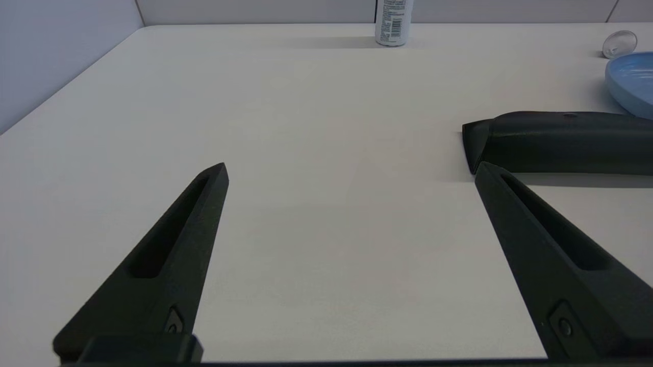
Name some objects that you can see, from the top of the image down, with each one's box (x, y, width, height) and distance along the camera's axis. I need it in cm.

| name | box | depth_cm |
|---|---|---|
| white can | [375, 0, 38, 46] | 45.9 |
| clear glass object | [602, 30, 35, 29] | 44.4 |
| black plastic object | [462, 112, 191, 63] | 25.2 |
| black plastic object | [475, 162, 178, 199] | 7.0 |
| black plastic object | [53, 164, 176, 199] | 6.7 |

